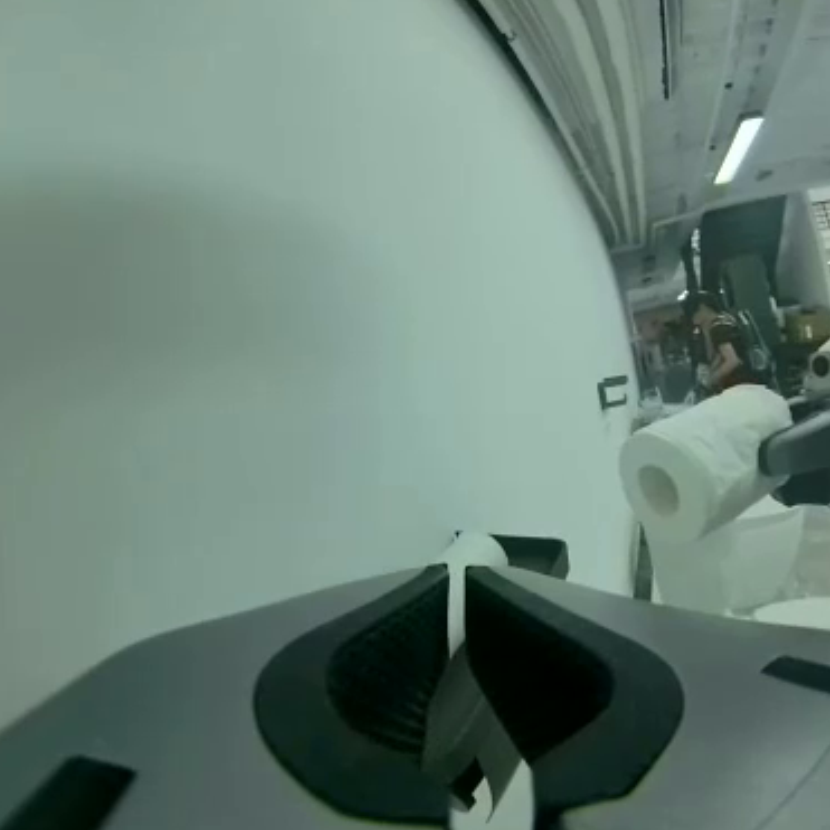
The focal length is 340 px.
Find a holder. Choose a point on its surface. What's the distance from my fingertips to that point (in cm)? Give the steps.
Where the fingertips would meet: at (476, 564), depth ≈ 11.0 cm
Holder: at (533, 558), depth ≈ 24.4 cm
Forward = object depth − fingertip depth = 24.4 − 11.0 = 13.4 cm
Right of the fingertips ≈ 5.4 cm
Down from the fingertips ≈ 6.1 cm
Total distance = √(forward² + right² + down²) = √(13.4² + 5.4² + 6.1²) = 15.7 cm
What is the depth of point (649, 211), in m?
3.847
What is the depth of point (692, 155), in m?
2.559
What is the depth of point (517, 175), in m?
0.777
